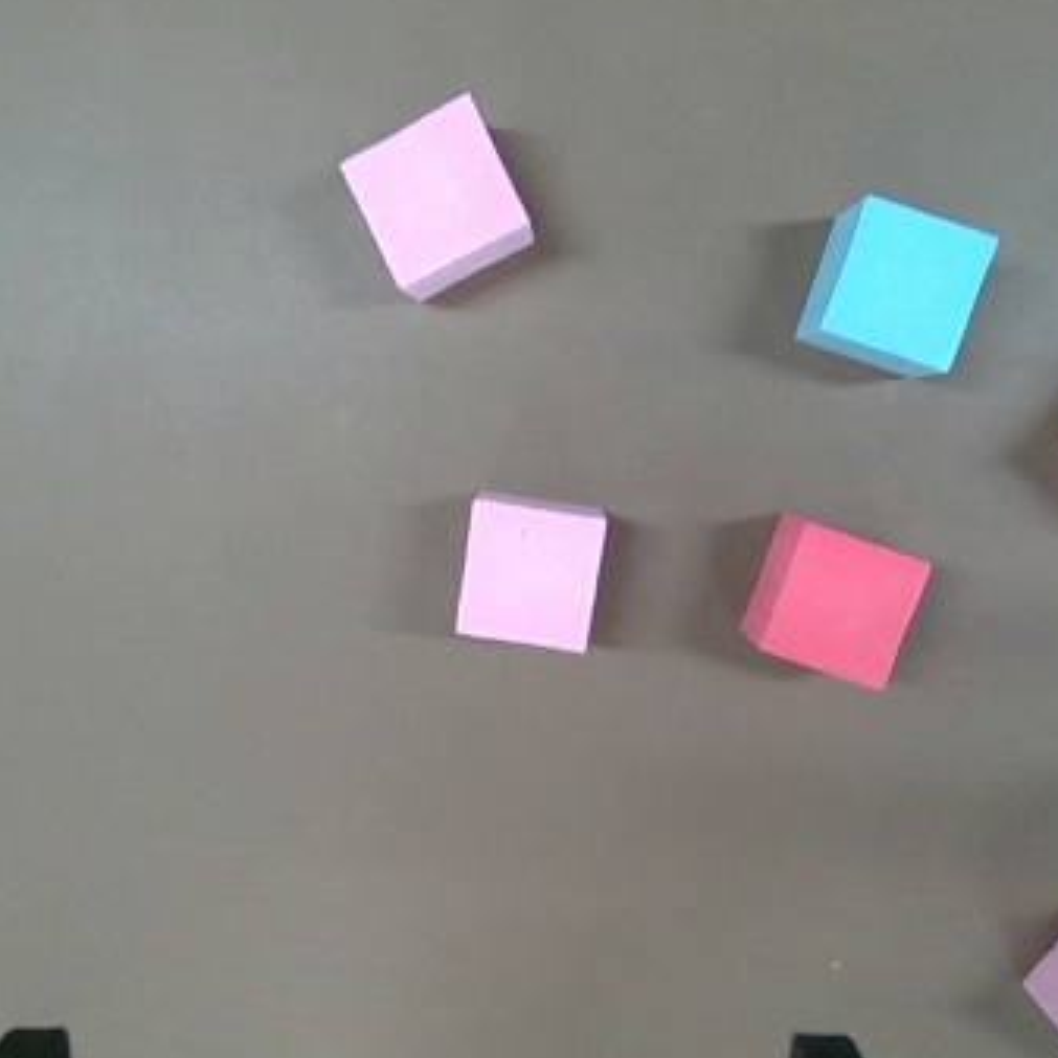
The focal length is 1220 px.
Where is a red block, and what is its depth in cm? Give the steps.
Position in the image: (833, 601)
Endpoints: (762, 576), (906, 628)
Apparent size = √((906 − 762)² + (628 − 576)²) = 153 px
Actual size ≈ 6.8 cm
Depth = focal length × actual size / apparent size = 1220 × 6.8 / 153 = 54.2 cm
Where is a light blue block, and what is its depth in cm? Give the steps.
Position in the image: (905, 271)
Endpoints: (871, 362), (924, 211)
Apparent size = √((924 − 871)² + (362 − 211)²) = 160 px
Actual size ≈ 6.5 cm
Depth = focal length × actual size / apparent size = 1220 × 6.5 / 160 = 49.6 cm
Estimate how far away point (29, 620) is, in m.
0.625
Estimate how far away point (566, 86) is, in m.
0.567
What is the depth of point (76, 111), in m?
0.580
